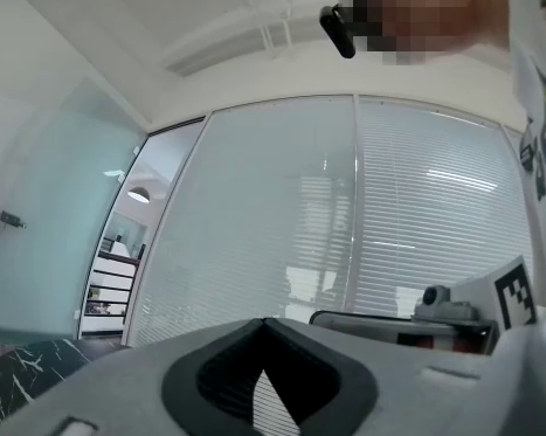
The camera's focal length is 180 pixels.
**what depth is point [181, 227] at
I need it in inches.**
37.3 inches

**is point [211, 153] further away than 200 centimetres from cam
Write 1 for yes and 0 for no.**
0

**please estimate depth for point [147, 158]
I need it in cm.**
200.0 centimetres

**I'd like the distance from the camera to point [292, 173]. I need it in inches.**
35.0 inches

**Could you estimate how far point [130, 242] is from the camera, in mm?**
2188 millimetres

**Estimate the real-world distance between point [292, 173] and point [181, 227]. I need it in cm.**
68.9 centimetres

